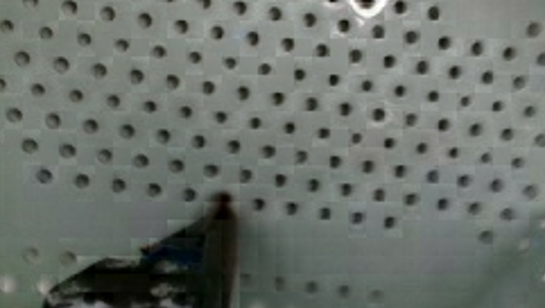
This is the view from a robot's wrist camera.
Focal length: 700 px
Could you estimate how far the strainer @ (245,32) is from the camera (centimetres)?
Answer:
~16.7 cm
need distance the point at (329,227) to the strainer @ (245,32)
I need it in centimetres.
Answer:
~5.2 cm
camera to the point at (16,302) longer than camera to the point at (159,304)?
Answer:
yes
